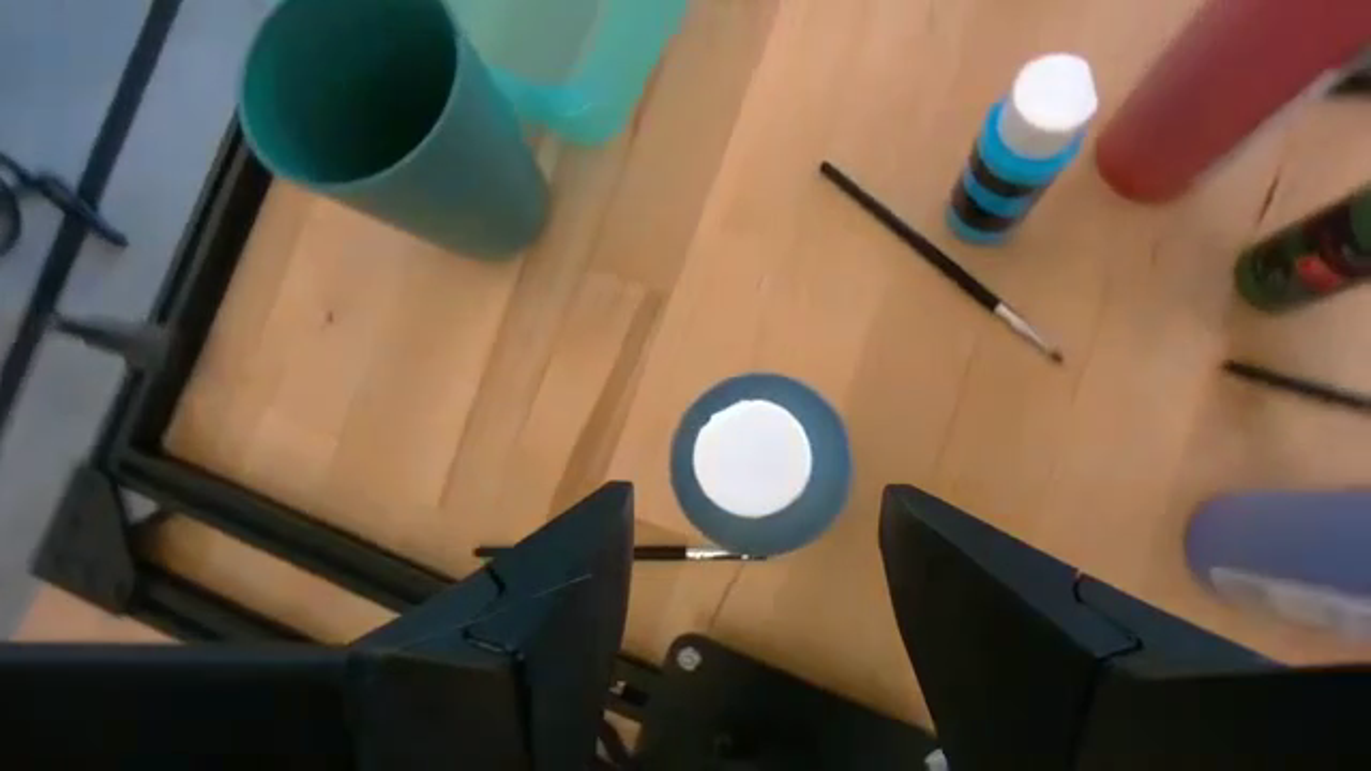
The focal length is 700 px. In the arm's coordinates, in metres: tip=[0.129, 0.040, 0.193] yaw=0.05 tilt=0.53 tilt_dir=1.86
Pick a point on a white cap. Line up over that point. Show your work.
White cap: at (755, 457)
Going straight down, the gripper lands at: (766, 512)
Offset right in the picture ≈ -0.002 m
Offset up in the picture ≈ 0.012 m
Picture right, in the arm's axes = (cos(yaw), sin(yaw)) = (cos(0.05), sin(0.05)) = (0.999, 0.050)
Picture up, in the arm's axes = (-sin(yaw), cos(yaw)) = (-0.050, 0.999)
Move = offset right * picture right + offset up * picture up = -0.002 * (0.999, 0.050) + 0.012 * (-0.050, 0.999) = (-0.003, 0.012) m
Target = tip + move = (0.129, 0.040) + (-0.003, 0.012) = (0.126, 0.052) m
Distance to move = sqrt((-0.003)^2 + 0.012^2) = 0.012 m
Lined up already (within 0.02 m)? 0.012 < 0.02, so yes
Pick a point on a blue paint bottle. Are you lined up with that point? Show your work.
Blue paint bottle: at (1031, 138)
Going straight down, the gripper lands at: (766, 512)
Offset right in the picture ≈ 0.088 m
Offset up in the picture ≈ 0.122 m
Picture right, in the arm's axes = (cos(yaw), sin(yaw)) = (cos(0.05), sin(0.05)) = (0.999, 0.050)
Picture up, in the arm's axes = (-sin(yaw), cos(yaw)) = (-0.050, 0.999)
Move = offset right * picture right + offset up * picture up = 0.088 * (0.999, 0.050) + 0.122 * (-0.050, 0.999) = (0.082, 0.126) m
Target = tip + move = (0.129, 0.040) + (0.082, 0.126) = (0.211, 0.166) m
Distance to move = sqrt(0.082^2 + 0.126^2) = 0.150 m
Lined up (within 0.02 m)? 0.150 >= 0.02, so no
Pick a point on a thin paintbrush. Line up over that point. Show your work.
Thin paintbrush: at (896, 225)
Going straight down, the gripper lands at: (766, 512)
Offset right in the picture ≈ 0.058 m
Offset up in the picture ≈ 0.130 m
Picture right, in the arm's axes = (cos(yaw), sin(yaw)) = (cos(0.05), sin(0.05)) = (0.999, 0.050)
Picture up, in the arm's axes = (-sin(yaw), cos(yaw)) = (-0.050, 0.999)
Move = offset right * picture right + offset up * picture up = 0.058 * (0.999, 0.050) + 0.130 * (-0.050, 0.999) = (0.051, 0.133) m
Target = tip + move = (0.129, 0.040) + (0.051, 0.133) = (0.180, 0.173) m
Distance to move = sqrt(0.051^2 + 0.133^2) = 0.142 m
Lined up already (within 0.02 m)? 0.142 >= 0.02, so no
